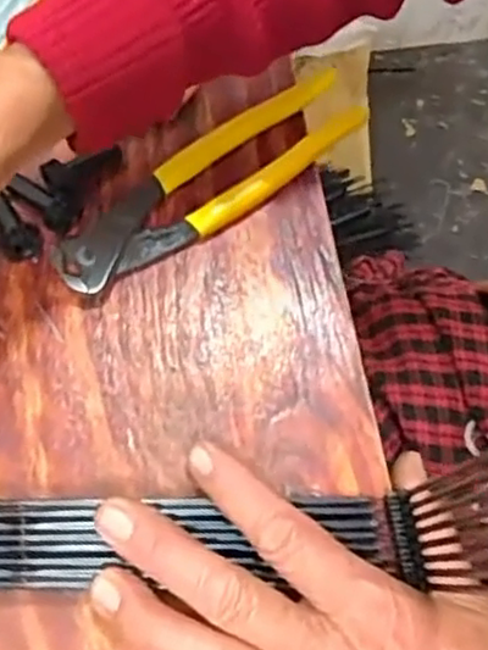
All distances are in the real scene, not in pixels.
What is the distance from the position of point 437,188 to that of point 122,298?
96.0cm

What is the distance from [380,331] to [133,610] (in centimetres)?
31.4

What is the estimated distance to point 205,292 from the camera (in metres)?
0.359

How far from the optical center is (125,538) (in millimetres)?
304

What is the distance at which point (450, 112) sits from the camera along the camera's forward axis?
4.177 ft

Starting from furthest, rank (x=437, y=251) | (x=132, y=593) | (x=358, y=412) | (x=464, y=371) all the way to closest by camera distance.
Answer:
(x=437, y=251)
(x=464, y=371)
(x=358, y=412)
(x=132, y=593)

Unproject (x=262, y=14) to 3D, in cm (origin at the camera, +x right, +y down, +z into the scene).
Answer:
(0.7, -11.3, 27.6)

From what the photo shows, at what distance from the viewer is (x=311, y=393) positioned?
1.137 feet

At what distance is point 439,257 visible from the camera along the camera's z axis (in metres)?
1.182

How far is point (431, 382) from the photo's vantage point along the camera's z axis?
1.701ft

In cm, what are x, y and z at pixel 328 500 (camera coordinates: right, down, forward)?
(3.4, 6.8, 33.0)

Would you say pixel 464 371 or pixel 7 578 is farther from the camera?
pixel 464 371

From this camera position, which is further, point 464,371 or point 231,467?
point 464,371

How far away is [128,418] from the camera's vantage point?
339mm

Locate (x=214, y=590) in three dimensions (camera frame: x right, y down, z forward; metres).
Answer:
(-0.010, 0.091, 0.294)

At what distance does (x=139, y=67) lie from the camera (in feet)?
0.878

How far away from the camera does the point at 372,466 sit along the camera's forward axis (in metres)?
0.339

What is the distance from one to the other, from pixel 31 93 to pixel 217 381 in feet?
0.480

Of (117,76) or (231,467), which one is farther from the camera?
(231,467)

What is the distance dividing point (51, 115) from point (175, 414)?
0.449 ft

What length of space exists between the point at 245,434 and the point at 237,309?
2.18 inches

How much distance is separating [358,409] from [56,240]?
0.151 m

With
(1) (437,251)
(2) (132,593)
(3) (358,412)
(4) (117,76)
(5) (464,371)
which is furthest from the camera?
(1) (437,251)
